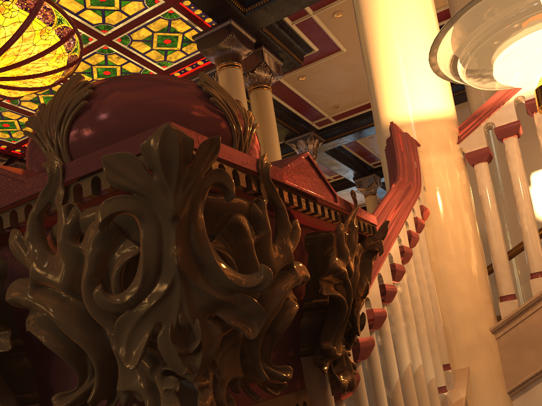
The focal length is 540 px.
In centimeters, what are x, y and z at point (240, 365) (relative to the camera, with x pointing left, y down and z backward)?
(3, 15, -49)

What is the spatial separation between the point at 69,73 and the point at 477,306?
8.30 meters

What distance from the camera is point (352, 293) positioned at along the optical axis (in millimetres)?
696

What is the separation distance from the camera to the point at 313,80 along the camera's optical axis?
10.5 metres

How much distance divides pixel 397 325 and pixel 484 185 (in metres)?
0.96

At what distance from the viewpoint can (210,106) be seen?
65 cm

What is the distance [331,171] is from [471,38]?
562 inches

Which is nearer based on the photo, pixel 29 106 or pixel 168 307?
pixel 168 307

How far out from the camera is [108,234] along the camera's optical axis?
0.45 meters

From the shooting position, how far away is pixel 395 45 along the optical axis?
93.2 inches

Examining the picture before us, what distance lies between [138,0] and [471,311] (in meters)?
6.95

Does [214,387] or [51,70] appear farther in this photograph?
[51,70]

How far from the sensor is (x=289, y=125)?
11.7 meters

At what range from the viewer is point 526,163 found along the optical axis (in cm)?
1125

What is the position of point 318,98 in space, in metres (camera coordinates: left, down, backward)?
(-0.94, -2.05, -11.21)

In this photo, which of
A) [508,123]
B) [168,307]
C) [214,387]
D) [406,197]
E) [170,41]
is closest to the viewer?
[168,307]

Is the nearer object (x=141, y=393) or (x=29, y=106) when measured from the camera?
(x=141, y=393)

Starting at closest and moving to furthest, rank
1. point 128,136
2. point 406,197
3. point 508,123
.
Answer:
point 128,136
point 406,197
point 508,123

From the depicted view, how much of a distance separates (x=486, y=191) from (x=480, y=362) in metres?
0.70

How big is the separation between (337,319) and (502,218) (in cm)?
593

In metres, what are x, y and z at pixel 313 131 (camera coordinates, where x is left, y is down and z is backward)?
(-0.90, -1.50, -11.89)

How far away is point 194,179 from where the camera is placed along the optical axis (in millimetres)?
427

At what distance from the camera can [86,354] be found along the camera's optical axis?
0.48 metres
